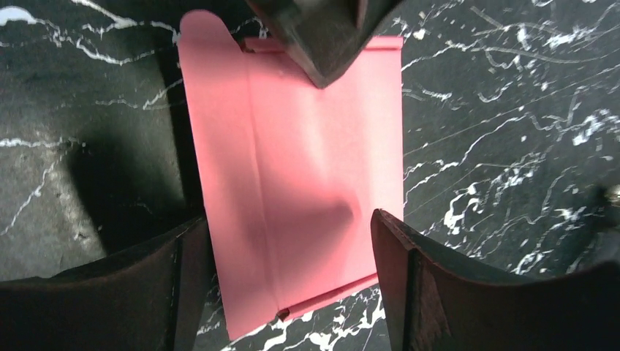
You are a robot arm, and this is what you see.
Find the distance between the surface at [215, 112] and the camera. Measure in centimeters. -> around 12 centimetres
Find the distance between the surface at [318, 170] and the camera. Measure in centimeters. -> around 15 centimetres
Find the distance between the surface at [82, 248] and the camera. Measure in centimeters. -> around 13 centimetres
